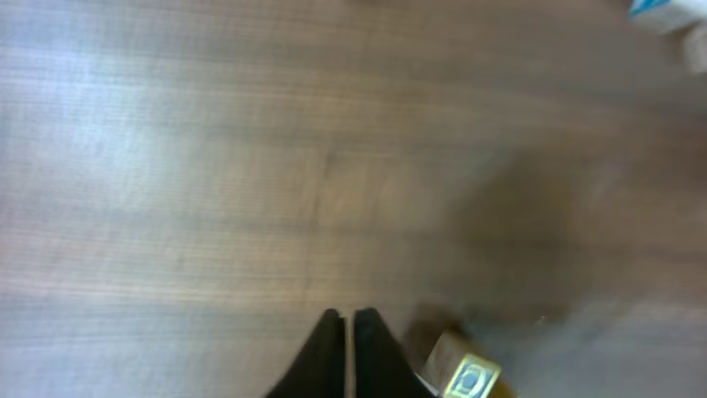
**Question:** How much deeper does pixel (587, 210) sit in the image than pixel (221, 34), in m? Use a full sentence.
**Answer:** In this image, pixel (587, 210) is behind pixel (221, 34) by roughly 0.057 m.

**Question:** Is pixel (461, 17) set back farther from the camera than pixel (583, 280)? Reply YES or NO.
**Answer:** NO

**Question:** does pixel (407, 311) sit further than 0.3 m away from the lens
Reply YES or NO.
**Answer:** NO

